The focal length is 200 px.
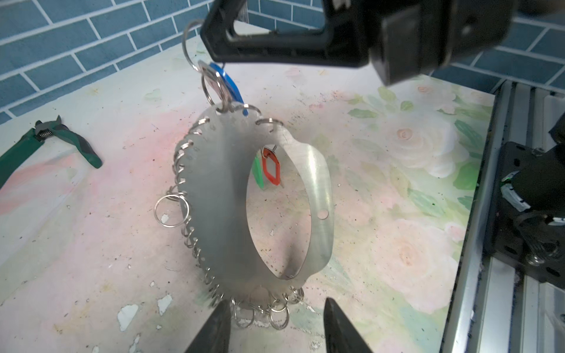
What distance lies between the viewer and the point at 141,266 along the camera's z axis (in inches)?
8.72

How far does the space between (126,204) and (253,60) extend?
0.858 ft

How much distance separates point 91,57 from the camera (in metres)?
0.44

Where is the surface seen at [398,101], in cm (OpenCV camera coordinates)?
(23.7, -16.4, 38.0)

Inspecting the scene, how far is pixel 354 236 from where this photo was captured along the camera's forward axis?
23.6cm

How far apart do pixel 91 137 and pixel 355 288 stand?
0.46 metres

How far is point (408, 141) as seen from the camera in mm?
320

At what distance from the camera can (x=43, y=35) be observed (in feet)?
1.24

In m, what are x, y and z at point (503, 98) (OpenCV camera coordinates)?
(0.431, -0.167, 0.374)

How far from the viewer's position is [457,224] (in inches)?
9.54

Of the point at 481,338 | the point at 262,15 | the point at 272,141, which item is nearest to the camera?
the point at 272,141

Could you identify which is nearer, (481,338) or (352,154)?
(481,338)

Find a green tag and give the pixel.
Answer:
[258,177]

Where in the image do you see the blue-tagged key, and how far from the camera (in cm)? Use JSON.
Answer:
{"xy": [229, 82], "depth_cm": 12.2}

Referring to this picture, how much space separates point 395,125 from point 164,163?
386 mm

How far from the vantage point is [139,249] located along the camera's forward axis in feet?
0.76

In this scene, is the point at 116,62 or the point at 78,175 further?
the point at 116,62

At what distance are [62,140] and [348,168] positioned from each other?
0.48 m

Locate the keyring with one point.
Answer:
(184, 206)

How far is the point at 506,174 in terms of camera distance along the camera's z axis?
26.6 cm
